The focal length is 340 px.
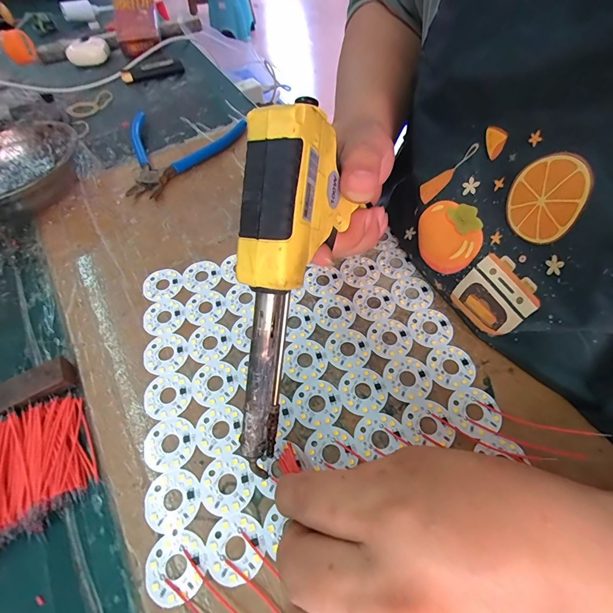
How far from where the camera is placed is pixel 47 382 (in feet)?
0.716

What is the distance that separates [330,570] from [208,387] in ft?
0.441

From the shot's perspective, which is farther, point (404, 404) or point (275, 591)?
point (404, 404)

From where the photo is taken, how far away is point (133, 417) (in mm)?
216

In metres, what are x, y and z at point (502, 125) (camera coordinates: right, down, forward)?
(0.112, -0.104, 0.194)

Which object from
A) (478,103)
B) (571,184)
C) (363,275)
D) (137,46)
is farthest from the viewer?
(137,46)

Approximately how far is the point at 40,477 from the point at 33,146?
13.07 inches

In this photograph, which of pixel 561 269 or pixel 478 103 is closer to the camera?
pixel 561 269

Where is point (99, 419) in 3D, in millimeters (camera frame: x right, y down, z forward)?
(-132, 72, 217)

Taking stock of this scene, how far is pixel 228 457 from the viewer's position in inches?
7.90

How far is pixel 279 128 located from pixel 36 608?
25.9cm

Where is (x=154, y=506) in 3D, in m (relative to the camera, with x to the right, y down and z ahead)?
(-0.084, 0.111, 0.189)

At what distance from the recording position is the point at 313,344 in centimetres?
23.7

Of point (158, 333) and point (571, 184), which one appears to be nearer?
point (571, 184)

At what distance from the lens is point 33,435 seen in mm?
205

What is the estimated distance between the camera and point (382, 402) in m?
0.215

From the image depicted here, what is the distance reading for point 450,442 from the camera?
0.201 metres

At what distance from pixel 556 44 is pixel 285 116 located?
0.132 meters

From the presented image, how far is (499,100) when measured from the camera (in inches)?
7.43

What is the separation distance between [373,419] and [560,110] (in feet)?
0.622

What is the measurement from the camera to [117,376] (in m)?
0.231

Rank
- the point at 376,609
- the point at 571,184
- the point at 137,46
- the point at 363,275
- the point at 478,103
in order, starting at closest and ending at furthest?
the point at 376,609 < the point at 571,184 < the point at 478,103 < the point at 363,275 < the point at 137,46

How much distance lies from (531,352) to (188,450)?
0.221 metres
